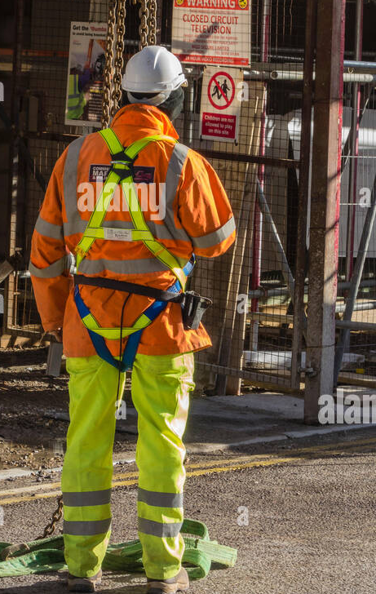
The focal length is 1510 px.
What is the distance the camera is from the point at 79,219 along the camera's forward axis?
6.60 meters

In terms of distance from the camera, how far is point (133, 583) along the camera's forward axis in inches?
267

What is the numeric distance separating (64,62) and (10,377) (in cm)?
257

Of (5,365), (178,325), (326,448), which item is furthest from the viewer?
(5,365)

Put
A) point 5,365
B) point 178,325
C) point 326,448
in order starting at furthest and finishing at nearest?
point 5,365 → point 326,448 → point 178,325

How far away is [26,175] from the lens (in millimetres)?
12128

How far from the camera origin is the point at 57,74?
12215mm

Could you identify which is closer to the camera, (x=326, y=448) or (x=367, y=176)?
(x=326, y=448)

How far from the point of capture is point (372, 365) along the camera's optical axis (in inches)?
503

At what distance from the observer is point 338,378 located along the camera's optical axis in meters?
11.7

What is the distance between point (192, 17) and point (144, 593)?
517 cm

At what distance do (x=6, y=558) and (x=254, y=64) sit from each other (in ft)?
16.3

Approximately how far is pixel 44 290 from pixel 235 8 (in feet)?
14.0

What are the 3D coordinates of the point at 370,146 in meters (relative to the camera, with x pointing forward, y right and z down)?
(13.66, 1.65, -1.36)

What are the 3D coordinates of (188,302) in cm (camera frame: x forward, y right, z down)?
(648, 0, 2)

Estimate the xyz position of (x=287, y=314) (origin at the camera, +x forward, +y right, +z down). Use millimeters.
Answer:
(12124, 793, 139)

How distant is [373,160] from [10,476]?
6.16 m

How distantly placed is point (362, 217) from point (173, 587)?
7.81 m

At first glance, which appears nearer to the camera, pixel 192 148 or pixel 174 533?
pixel 174 533

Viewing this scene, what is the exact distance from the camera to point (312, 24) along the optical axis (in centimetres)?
1004

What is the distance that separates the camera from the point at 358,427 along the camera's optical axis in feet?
34.0

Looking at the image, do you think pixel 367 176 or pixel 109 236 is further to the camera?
pixel 367 176

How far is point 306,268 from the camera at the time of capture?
10.3 metres
